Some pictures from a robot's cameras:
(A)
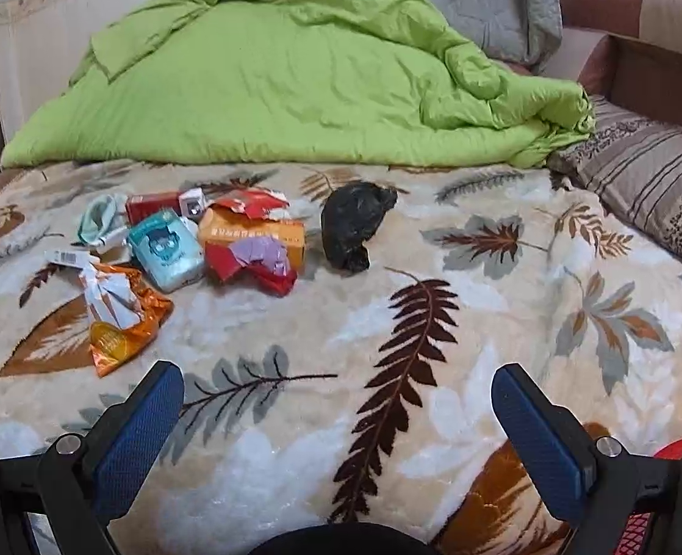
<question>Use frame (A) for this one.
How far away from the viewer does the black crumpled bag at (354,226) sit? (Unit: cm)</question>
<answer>31.7 cm</answer>
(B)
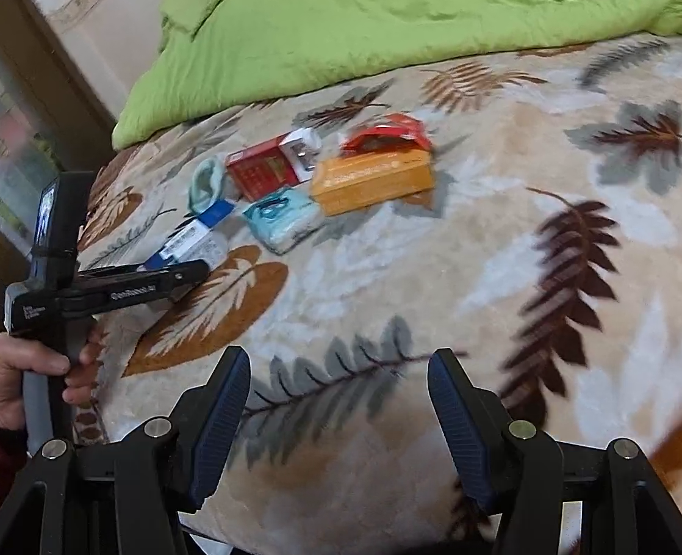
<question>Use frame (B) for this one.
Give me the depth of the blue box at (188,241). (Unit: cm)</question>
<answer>32.0 cm</answer>
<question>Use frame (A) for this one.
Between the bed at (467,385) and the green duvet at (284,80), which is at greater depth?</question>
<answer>the green duvet</answer>
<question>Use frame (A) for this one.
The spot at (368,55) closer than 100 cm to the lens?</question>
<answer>yes</answer>
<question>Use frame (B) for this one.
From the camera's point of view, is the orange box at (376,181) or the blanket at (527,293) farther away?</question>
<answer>the orange box</answer>
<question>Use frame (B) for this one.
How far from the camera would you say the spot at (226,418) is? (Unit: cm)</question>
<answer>9.4 cm</answer>
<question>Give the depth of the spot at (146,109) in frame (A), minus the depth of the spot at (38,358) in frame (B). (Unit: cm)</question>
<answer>39.4 cm</answer>
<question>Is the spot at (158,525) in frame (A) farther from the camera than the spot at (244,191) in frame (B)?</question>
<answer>no</answer>
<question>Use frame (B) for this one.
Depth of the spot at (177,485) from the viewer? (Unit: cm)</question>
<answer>6.4 cm</answer>
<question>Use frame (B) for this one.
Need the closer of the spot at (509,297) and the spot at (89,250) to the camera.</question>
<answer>the spot at (509,297)</answer>
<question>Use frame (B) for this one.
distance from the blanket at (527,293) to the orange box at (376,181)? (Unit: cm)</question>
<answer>15.3 cm</answer>
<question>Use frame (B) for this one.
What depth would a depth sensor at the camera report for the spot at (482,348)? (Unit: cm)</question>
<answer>18.9 cm</answer>
